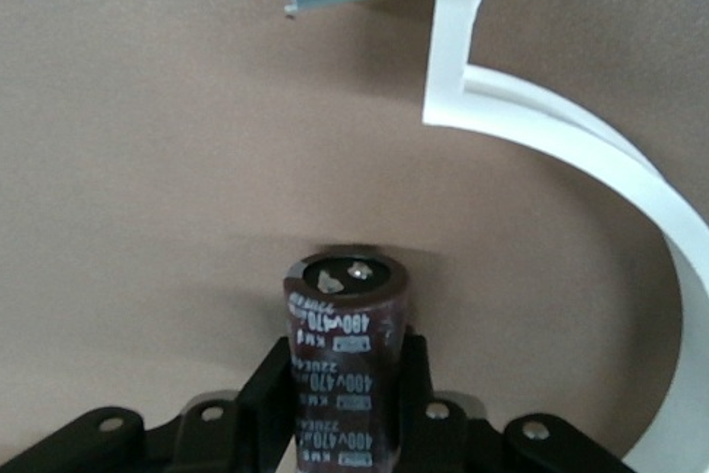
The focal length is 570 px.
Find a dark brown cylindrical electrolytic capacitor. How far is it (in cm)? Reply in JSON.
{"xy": [347, 314], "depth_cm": 12.2}
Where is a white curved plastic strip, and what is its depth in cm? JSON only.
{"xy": [671, 228], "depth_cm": 11.4}
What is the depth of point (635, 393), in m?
0.160
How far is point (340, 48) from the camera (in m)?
0.132
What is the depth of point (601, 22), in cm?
12.5
